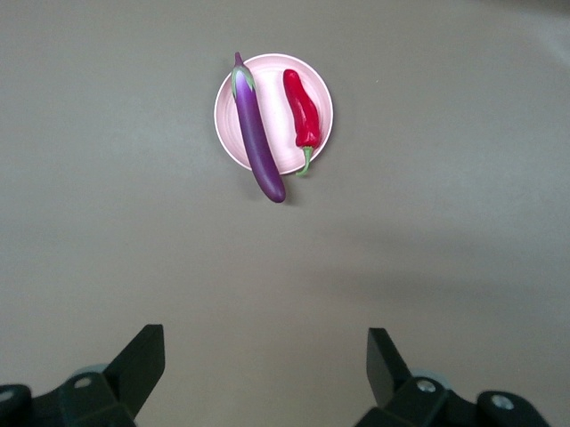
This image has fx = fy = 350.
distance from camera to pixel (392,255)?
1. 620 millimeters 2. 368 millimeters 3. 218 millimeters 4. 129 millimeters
1
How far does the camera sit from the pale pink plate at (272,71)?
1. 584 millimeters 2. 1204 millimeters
1
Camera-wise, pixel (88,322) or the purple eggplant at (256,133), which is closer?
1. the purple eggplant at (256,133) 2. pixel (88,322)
1
